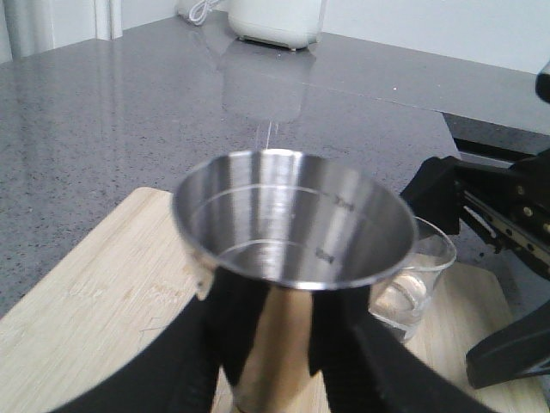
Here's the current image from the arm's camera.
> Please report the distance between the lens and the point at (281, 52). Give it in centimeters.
92.4 centimeters
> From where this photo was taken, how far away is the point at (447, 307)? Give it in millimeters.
273 millimeters
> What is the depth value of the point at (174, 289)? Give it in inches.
9.9 inches
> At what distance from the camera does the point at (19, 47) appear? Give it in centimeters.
62.1 centimeters
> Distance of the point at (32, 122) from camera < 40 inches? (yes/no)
yes
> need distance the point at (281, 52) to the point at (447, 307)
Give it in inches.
29.8 inches
